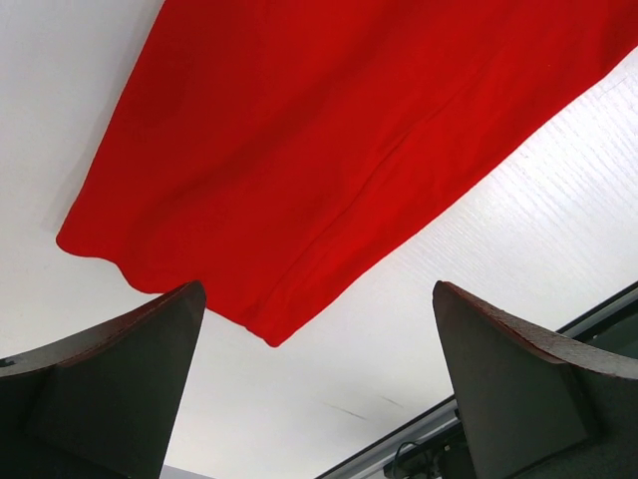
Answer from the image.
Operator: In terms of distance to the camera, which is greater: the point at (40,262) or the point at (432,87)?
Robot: point at (40,262)
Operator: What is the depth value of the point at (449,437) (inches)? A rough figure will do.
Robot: 18
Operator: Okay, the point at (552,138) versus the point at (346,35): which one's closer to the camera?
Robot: point at (346,35)
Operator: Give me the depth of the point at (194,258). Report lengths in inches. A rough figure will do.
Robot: 11
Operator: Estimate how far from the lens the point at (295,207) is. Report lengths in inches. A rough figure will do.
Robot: 10
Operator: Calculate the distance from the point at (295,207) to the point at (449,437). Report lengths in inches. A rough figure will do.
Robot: 14
